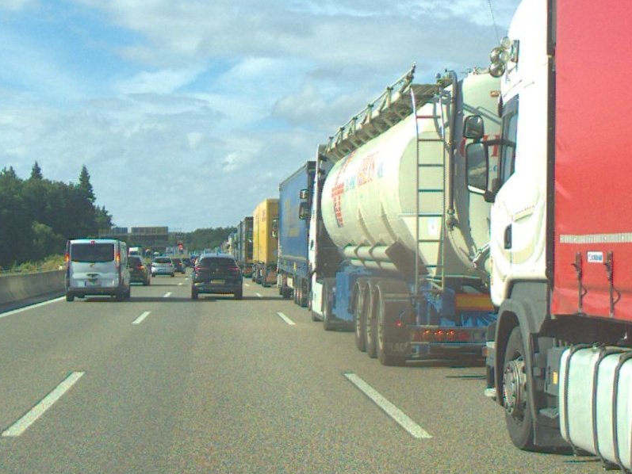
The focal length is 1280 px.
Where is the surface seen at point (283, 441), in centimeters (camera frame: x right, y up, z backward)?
(-27, -162, -1059)

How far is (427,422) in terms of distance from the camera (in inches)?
469

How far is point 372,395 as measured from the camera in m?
14.3

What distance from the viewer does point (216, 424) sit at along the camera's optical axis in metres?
11.5

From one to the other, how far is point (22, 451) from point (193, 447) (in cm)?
134

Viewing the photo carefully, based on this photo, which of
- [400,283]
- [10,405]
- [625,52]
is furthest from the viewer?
[400,283]

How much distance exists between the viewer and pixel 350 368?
17549 mm

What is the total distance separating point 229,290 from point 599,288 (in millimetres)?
35451

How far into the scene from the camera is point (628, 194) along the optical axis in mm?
7613

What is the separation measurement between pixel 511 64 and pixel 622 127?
3.40 metres

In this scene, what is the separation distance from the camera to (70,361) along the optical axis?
18414 mm

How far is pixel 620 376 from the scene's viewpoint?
7945 mm

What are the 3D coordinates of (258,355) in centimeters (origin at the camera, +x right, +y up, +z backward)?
(-88, -174, -1975)

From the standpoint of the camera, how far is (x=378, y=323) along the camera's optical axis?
19102mm

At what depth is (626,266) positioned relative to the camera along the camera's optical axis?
25.3 feet

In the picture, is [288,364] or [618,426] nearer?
[618,426]

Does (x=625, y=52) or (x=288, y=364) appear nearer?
(x=625, y=52)

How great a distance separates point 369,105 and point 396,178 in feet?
10.6

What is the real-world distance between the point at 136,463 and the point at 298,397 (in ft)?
15.6

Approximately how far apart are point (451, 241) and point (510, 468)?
23.5ft

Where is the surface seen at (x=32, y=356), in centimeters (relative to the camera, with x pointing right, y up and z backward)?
(-426, -172, -1908)

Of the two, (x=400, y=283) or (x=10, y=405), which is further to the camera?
(x=400, y=283)

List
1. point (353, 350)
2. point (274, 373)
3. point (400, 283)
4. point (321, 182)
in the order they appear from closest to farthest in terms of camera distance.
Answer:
point (274, 373) → point (400, 283) → point (353, 350) → point (321, 182)
